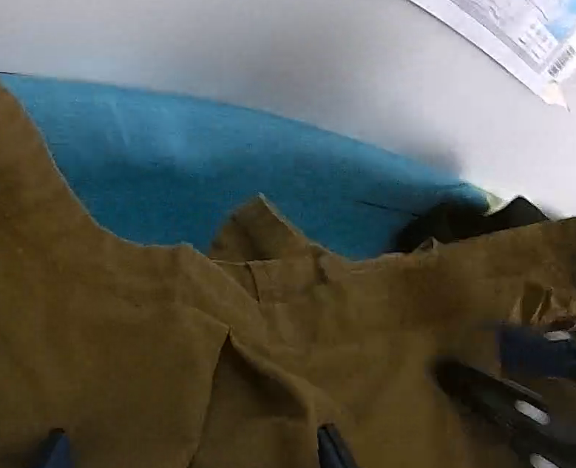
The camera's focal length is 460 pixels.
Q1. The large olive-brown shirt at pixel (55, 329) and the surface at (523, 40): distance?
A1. Approx. 28.6 centimeters

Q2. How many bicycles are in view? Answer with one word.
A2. Zero

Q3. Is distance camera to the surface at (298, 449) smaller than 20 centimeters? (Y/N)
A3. Y

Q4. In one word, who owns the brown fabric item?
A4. Unknown

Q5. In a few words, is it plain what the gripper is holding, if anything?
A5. No, it's not clear

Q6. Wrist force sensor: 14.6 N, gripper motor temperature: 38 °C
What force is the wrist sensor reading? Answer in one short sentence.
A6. The wrist force sensor reads 14.6 N.

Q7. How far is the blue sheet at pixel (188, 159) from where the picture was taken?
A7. Approx. 21.8 centimeters

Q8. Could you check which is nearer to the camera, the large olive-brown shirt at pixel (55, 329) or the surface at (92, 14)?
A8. The large olive-brown shirt at pixel (55, 329)

